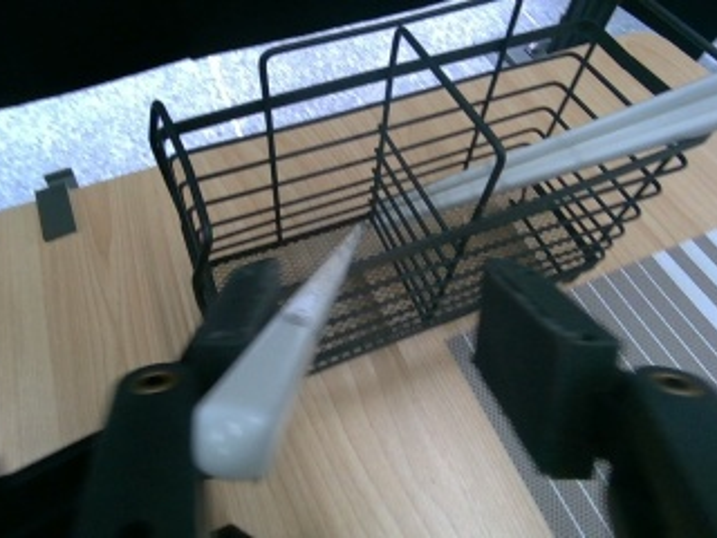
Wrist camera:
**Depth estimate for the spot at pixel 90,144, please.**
118.1 cm.

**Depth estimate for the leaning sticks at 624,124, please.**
19.8 cm.

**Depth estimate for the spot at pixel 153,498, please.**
4.9 cm.

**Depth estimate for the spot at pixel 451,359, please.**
27.5 cm.

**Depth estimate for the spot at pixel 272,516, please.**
22.9 cm.

